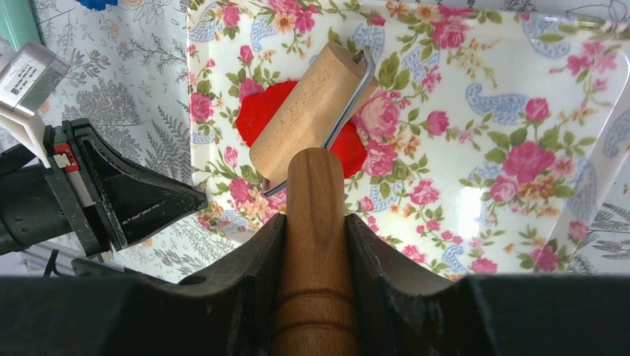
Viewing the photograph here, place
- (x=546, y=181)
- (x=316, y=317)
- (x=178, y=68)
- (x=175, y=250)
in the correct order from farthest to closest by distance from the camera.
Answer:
(x=175, y=250) → (x=178, y=68) → (x=546, y=181) → (x=316, y=317)

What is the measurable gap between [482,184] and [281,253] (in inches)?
5.93

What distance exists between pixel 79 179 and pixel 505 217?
0.957 ft

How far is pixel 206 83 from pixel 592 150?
0.920 ft

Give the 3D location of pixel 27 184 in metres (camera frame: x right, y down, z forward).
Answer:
(-0.201, 0.002, 0.220)

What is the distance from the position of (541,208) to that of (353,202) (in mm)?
125

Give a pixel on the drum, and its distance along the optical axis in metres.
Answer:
[312,111], 0.191 metres

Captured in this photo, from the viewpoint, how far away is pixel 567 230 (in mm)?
196

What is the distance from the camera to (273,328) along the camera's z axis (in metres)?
0.098

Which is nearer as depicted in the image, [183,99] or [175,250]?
[183,99]

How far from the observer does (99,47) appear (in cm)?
33.0

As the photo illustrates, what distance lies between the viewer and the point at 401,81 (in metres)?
0.210

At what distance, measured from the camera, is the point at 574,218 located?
0.192m

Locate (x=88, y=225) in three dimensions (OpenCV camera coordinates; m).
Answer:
(-0.168, 0.032, 0.232)

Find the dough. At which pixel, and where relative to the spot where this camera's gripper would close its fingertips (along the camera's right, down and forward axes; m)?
[260, 111], offset (-0.046, -0.075, 0.112)

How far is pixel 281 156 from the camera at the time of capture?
0.692ft

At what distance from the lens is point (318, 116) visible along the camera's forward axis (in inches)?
7.52

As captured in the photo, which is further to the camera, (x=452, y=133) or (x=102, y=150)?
(x=102, y=150)

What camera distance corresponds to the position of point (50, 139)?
0.217 metres
